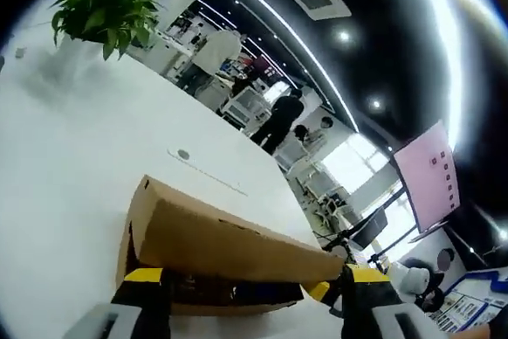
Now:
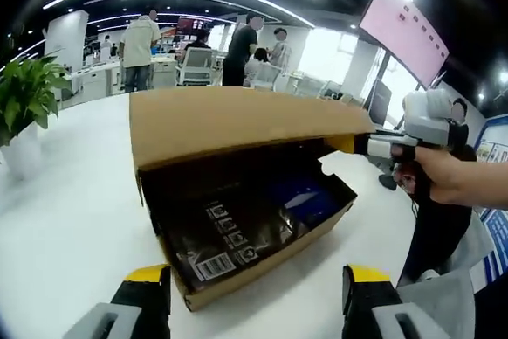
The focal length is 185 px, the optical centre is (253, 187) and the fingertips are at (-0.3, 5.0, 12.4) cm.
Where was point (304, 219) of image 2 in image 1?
[247, 295]
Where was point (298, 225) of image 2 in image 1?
[240, 297]
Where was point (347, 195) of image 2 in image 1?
[294, 296]
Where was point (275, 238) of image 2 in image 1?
[217, 294]
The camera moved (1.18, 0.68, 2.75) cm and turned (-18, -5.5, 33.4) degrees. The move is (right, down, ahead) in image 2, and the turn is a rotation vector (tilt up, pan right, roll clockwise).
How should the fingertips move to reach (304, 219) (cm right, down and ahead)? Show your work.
Match in image 1: (247, 295)
Lens distortion: too large to triangulate
Estimated depth ≈ 24.9 cm
Right of the camera ≈ 7.1 cm
Down from the camera ≈ 4.5 cm
Offset = (right, down, depth) − fingertips = (7.1, 4.5, 24.9) − (-0.3, 5.0, 12.4) = (7.4, -0.5, 12.5) cm
Between the fingers? no
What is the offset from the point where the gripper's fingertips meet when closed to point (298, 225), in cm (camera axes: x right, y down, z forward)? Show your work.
Match in image 1: (240, 297)
Lens distortion: too large to triangulate
Estimated depth ≈ 23.8 cm
Right of the camera ≈ 6.1 cm
Down from the camera ≈ 5.1 cm
Offset = (right, down, depth) − fingertips = (6.1, 5.1, 23.8) − (-0.3, 5.0, 12.4) = (6.4, 0.1, 11.4) cm
Between the fingers? no
